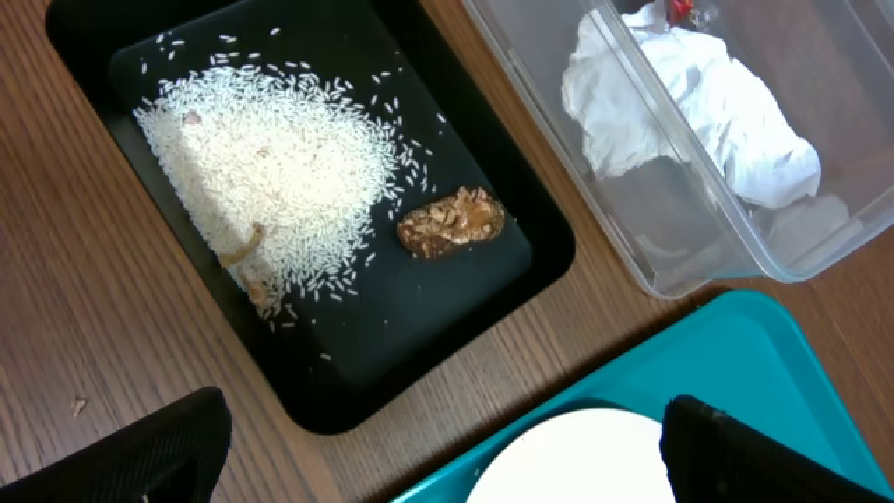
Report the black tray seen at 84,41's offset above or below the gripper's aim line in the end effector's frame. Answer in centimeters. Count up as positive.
+6.8
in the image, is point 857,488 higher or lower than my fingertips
lower
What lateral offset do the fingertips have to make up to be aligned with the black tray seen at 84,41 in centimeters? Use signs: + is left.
+20.5
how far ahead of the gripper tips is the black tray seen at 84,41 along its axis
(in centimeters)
20.8
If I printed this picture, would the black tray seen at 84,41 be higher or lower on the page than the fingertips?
higher
